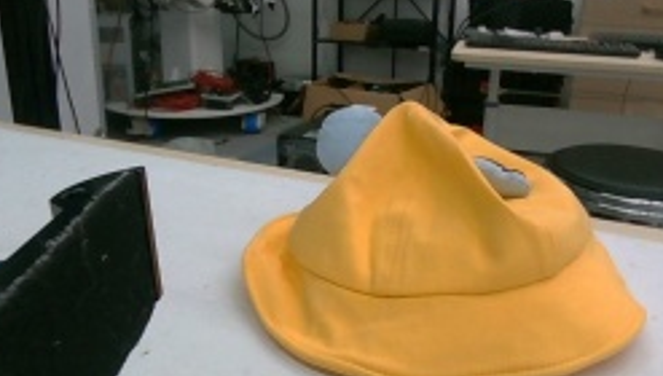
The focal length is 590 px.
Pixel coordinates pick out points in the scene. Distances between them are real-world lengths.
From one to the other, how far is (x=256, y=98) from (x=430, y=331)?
121.66 inches

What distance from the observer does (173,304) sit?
33.2cm

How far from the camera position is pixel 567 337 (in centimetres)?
27.0

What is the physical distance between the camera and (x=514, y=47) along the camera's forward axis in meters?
1.516

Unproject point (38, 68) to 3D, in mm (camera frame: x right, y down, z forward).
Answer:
(-722, -297, 1458)

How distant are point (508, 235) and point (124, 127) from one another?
3041 mm

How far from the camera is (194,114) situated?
2.945 metres

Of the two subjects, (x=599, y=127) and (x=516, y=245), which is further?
(x=599, y=127)

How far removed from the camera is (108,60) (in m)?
3.068

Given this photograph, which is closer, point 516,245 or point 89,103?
point 516,245

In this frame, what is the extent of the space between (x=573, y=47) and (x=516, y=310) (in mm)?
1368

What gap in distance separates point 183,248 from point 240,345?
0.118m

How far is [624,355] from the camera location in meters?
0.289

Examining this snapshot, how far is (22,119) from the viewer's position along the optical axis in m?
1.497

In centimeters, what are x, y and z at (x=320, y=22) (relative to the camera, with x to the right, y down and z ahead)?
(-6.3, -102.7, 358.6)

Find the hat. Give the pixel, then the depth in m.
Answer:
(438, 253), 0.287 m

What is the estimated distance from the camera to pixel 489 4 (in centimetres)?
294.1
